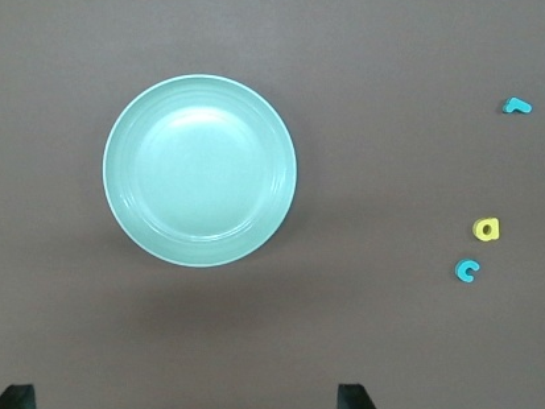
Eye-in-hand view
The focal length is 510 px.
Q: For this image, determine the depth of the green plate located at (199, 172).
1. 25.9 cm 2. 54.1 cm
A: 2. 54.1 cm
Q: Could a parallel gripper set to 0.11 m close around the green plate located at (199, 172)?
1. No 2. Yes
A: 1. No
